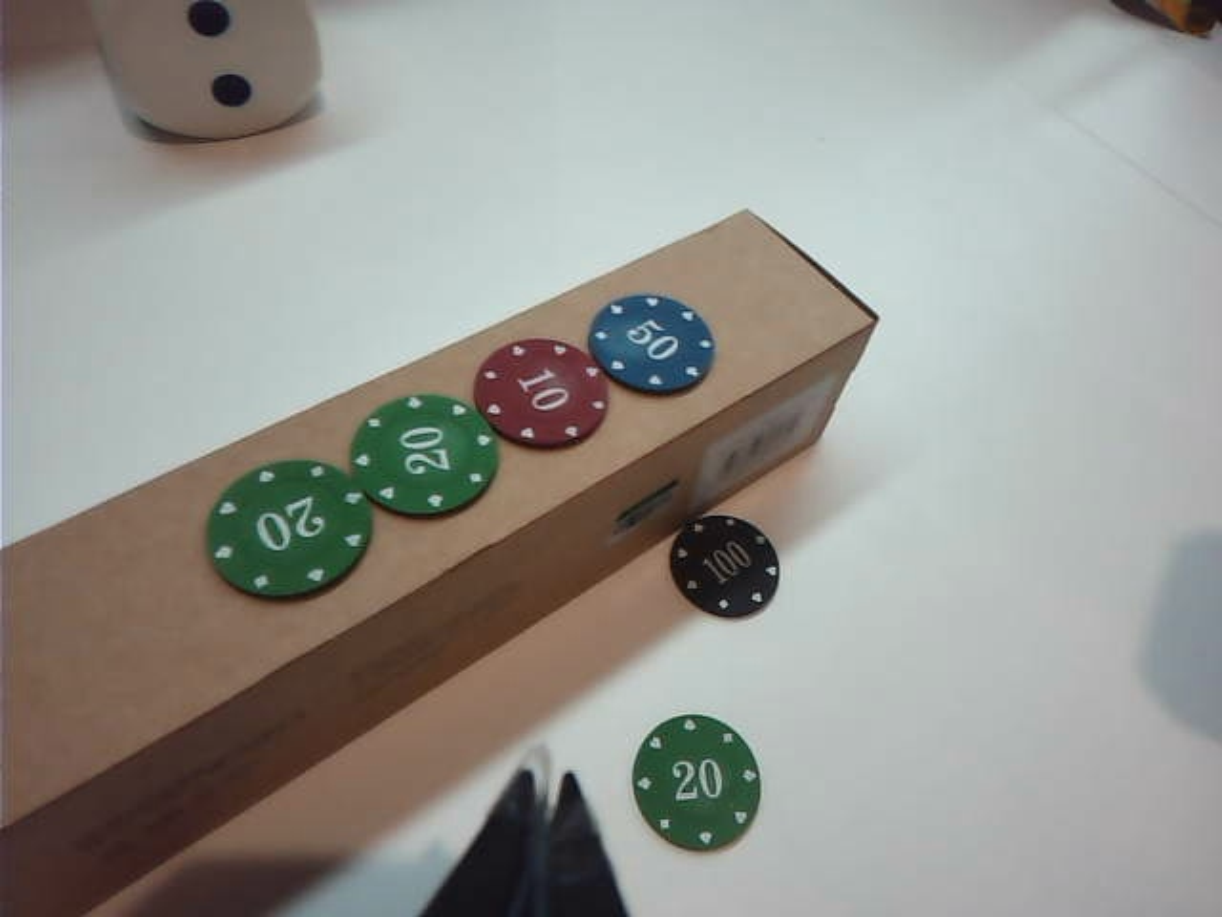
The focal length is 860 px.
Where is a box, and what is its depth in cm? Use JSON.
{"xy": [167, 692], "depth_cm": 19.3}
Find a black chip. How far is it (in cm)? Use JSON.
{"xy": [722, 562], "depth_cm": 30.3}
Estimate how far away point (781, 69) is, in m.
0.479
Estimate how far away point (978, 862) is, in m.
0.260
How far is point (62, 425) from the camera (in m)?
0.301
